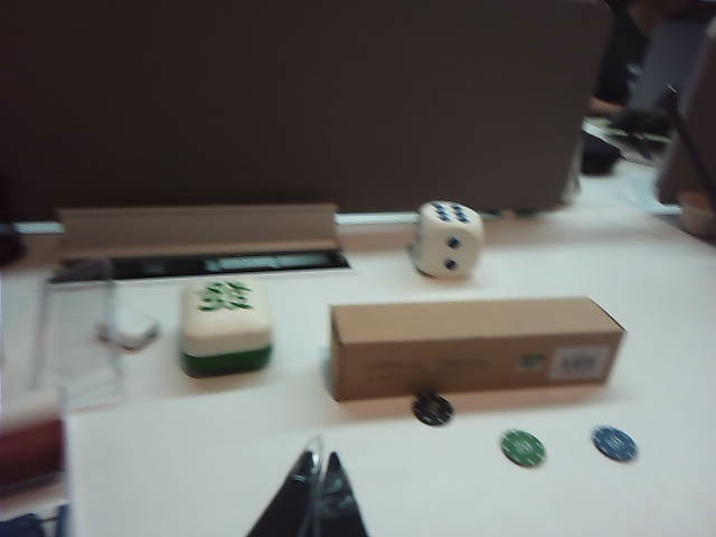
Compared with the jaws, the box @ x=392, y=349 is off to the right.
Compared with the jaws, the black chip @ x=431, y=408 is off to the right.
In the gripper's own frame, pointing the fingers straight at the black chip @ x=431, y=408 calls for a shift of 6.7 centimeters right and 27.0 centimeters down.
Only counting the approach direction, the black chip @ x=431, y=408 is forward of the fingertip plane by 29.5 centimeters.
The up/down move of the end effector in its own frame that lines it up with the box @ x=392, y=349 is 21.0 centimeters down.
